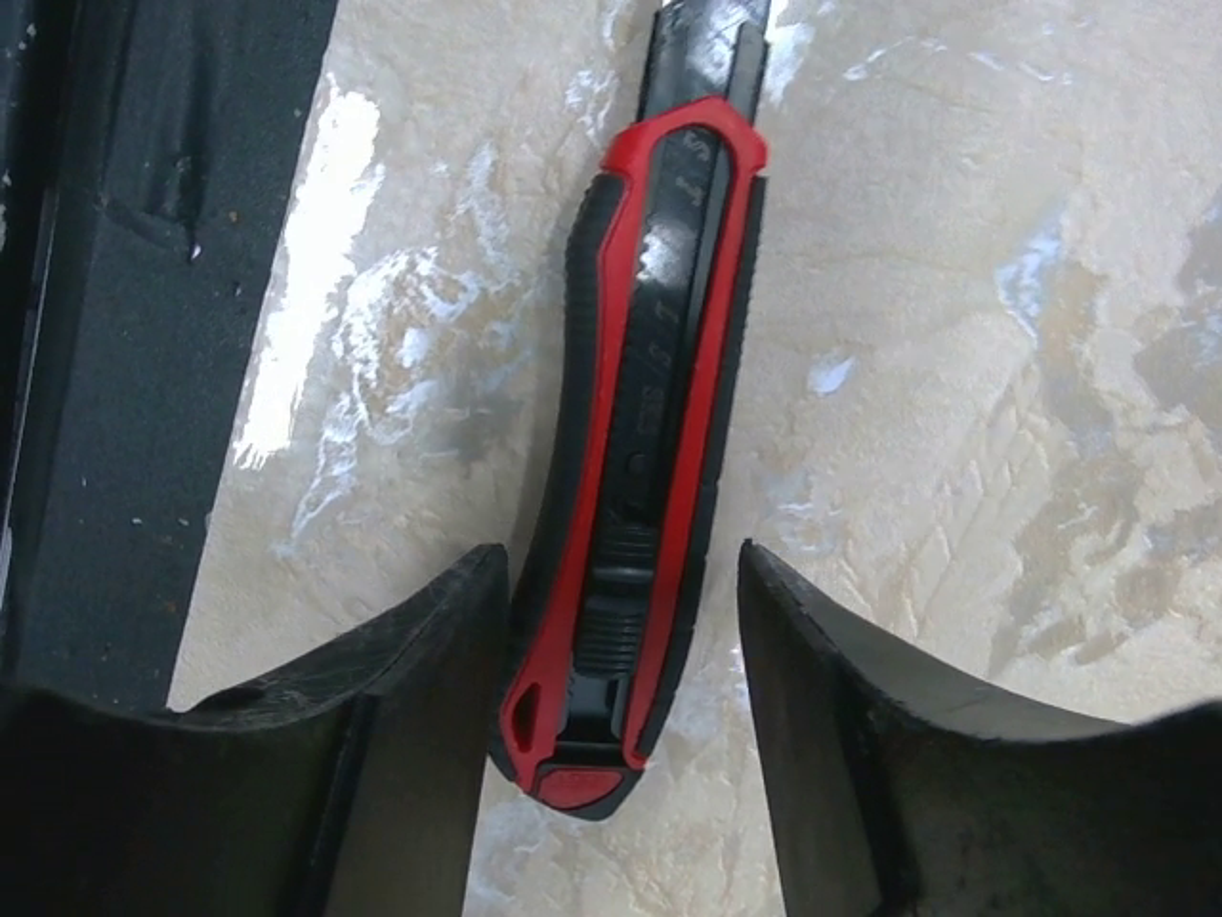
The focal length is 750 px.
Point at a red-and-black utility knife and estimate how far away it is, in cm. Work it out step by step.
Position in the image: (659, 262)
Endpoints: (562, 392), (728, 417)
Span in pixels = sqrt((728 - 562)^2 + (417 - 392)^2) = 168 px
True span ≈ 3.1 cm
Depth = focal length * true span / span in pixels = 750 * 3.1 / 168 = 13.8 cm
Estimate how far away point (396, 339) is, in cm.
14.1
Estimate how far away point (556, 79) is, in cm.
13.1
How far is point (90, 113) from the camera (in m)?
0.12
